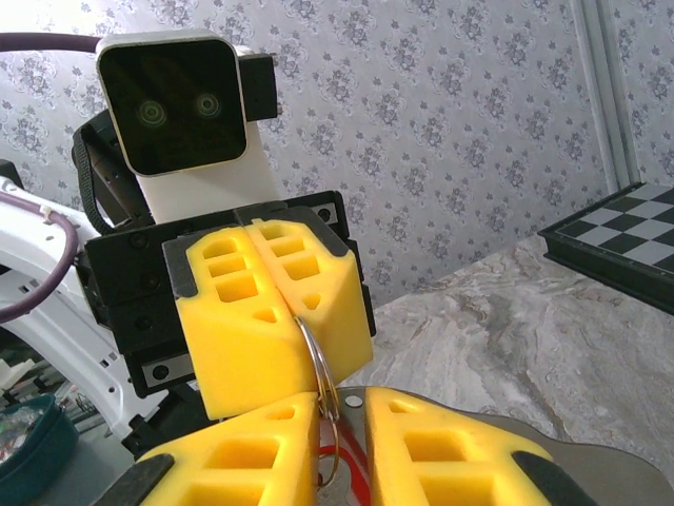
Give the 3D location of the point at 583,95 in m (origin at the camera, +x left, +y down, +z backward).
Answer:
(-0.424, -0.273, -0.703)

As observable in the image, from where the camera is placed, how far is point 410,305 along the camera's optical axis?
67.9 centimetres

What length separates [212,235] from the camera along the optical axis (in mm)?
133

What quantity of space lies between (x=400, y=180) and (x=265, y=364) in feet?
2.126

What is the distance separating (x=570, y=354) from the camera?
17.64 inches

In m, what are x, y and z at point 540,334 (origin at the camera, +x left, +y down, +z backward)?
(-0.245, 0.098, -0.495)

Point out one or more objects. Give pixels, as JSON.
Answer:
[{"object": "ring", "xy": [324, 369]}]

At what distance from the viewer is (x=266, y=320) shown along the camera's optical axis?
0.324ft

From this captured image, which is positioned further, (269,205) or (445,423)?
(269,205)

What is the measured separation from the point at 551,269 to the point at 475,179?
0.212 m

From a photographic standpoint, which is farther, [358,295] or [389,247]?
[389,247]

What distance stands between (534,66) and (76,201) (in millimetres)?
784

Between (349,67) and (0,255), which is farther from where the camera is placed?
(349,67)

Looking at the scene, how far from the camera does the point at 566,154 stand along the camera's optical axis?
73.3 centimetres

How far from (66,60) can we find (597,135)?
2.872 ft

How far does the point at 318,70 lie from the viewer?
0.642m

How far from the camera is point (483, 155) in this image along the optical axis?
71.6 centimetres

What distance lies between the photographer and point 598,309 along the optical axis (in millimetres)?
488
